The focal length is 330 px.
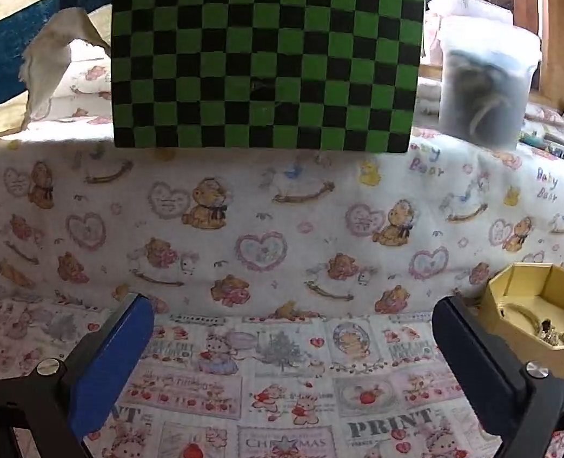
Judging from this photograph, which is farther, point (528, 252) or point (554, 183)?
point (528, 252)

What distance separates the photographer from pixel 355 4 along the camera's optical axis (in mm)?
138

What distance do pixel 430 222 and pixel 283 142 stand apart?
0.128m

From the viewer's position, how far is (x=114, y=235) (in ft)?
0.702

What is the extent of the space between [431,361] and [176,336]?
0.184 metres

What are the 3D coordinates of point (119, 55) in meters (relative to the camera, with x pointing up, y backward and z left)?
(0.090, -0.143, 0.087)

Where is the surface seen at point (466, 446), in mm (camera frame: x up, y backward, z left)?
(-131, -141, -105)

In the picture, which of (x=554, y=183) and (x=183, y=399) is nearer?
(x=183, y=399)

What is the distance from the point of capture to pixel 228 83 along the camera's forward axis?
0.156 metres

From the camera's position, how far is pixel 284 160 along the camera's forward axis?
7.83 inches

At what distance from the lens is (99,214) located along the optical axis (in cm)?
20.6

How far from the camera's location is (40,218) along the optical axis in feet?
0.671

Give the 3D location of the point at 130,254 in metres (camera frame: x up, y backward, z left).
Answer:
(-0.020, -0.221, 0.108)

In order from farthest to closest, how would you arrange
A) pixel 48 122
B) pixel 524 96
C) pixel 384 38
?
pixel 48 122
pixel 524 96
pixel 384 38

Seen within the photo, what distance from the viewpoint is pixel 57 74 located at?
172 mm

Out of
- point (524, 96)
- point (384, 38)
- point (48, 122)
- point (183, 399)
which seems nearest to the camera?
point (384, 38)

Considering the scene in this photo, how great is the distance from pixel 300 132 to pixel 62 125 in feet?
0.659

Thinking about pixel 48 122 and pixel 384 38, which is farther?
pixel 48 122

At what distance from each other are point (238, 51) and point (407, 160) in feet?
0.415

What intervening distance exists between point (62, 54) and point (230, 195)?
14.8cm

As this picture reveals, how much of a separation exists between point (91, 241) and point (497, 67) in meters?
0.330

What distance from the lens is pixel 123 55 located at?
0.143 m

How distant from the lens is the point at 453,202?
221 mm
